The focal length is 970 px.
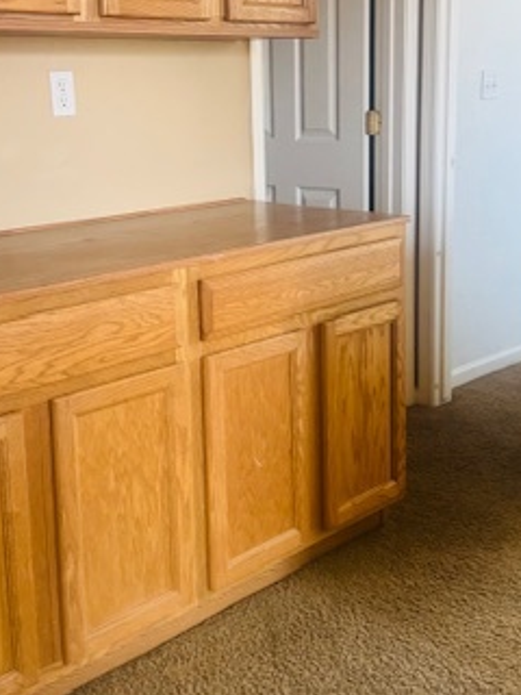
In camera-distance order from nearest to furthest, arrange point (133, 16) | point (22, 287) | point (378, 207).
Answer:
1. point (22, 287)
2. point (133, 16)
3. point (378, 207)

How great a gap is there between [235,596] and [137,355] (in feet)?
2.45

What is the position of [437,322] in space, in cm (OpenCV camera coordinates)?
(68, -10, 372)

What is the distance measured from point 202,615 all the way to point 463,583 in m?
0.69

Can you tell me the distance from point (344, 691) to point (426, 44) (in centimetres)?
229

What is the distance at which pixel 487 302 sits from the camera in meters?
4.09

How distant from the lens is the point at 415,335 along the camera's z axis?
376cm

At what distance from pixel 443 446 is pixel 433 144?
1.09 m

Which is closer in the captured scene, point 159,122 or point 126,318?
point 126,318

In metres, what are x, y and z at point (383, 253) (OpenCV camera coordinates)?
(0.33, -0.25, 2.58)

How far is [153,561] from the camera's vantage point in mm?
2196

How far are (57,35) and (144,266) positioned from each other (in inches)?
27.9

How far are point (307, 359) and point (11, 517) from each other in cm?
86

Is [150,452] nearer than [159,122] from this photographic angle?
Yes

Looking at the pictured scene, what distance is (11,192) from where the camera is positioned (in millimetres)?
2337

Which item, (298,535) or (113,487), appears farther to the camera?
(298,535)

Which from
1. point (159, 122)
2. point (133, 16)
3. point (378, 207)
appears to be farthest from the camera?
point (378, 207)

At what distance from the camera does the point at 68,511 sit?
1.98 meters

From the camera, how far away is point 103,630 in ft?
6.96

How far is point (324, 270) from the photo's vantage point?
2.41 metres

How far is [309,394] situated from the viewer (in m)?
2.47

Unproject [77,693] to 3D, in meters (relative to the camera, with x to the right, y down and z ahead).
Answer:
(-0.40, 0.74, 2.16)

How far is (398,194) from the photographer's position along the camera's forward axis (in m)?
3.55
